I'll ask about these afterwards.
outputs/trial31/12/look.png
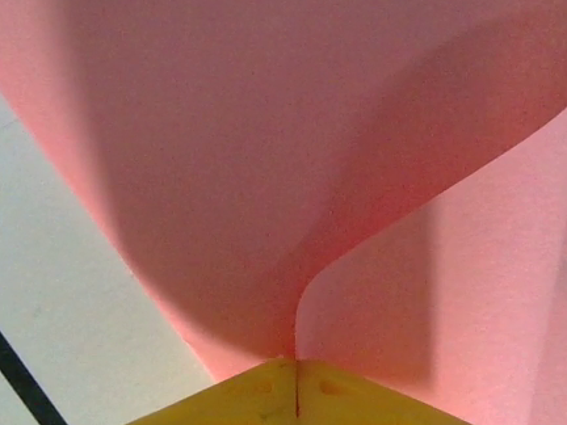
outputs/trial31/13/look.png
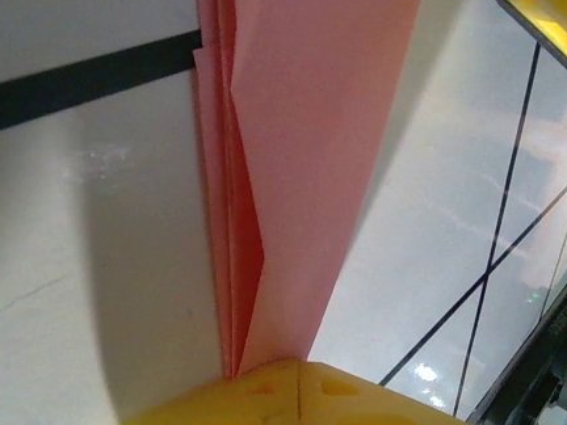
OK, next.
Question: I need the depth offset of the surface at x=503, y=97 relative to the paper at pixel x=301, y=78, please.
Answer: 5.7 centimetres

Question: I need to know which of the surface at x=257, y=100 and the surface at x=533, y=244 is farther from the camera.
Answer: the surface at x=533, y=244

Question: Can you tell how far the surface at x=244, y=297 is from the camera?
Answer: 7.9 centimetres

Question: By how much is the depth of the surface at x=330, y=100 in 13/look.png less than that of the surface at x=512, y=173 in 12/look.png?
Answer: 3.1 centimetres

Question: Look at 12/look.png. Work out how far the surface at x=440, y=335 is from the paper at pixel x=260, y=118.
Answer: 5.6 centimetres

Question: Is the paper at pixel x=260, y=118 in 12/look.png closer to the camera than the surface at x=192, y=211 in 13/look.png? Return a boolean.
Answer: false

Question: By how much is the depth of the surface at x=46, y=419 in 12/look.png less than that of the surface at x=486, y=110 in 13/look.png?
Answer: 2.8 centimetres

